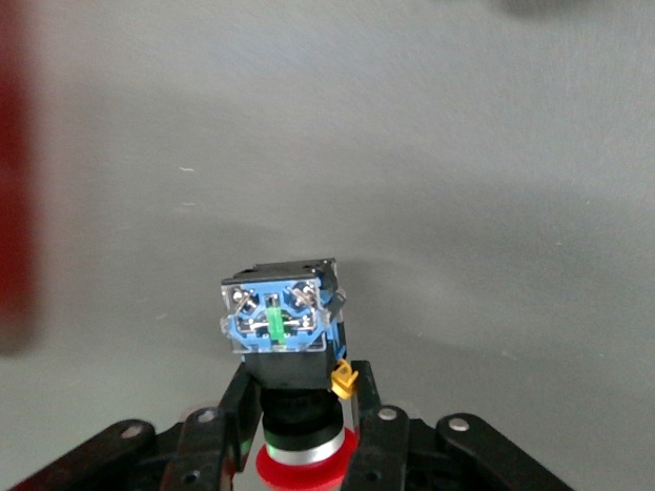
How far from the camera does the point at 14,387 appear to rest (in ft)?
0.886

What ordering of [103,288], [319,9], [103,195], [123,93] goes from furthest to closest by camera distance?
[103,288], [103,195], [123,93], [319,9]

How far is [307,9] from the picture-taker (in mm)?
160

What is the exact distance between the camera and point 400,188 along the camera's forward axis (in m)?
0.182

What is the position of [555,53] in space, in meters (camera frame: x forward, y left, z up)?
(0.153, -0.087, 0.073)

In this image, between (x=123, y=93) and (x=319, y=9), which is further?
(x=123, y=93)

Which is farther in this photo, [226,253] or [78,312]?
[78,312]

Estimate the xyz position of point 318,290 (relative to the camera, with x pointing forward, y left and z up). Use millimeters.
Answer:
(128, 3, -14)

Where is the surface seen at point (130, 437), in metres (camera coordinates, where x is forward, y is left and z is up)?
(0.106, 0.052, -0.050)

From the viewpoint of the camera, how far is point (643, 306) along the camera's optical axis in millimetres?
185

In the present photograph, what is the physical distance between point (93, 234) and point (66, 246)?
1.9 centimetres

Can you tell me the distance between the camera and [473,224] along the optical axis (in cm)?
18.3

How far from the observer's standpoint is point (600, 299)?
18.7cm

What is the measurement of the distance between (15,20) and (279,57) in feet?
0.385

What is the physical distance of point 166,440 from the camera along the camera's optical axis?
115 mm

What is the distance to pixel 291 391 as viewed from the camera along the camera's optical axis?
0.138 m

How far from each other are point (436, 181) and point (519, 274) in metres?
0.060

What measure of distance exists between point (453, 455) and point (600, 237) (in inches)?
5.08

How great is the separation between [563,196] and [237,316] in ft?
0.469

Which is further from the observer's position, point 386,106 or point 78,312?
point 78,312

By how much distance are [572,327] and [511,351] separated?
0.101 feet

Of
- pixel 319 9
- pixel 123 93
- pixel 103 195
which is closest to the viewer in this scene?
pixel 319 9

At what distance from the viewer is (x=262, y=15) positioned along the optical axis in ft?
0.535
